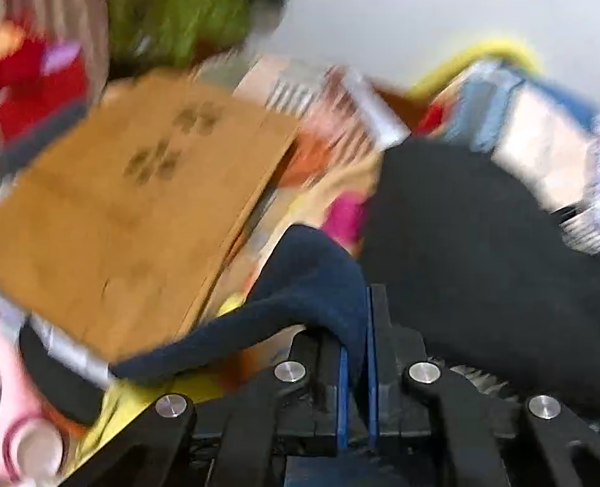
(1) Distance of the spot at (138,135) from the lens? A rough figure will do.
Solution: roughly 546 mm
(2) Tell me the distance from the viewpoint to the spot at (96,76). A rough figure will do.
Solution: roughly 1261 mm
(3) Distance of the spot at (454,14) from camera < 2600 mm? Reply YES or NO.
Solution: YES
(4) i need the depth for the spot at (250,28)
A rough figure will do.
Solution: roughly 1435 mm
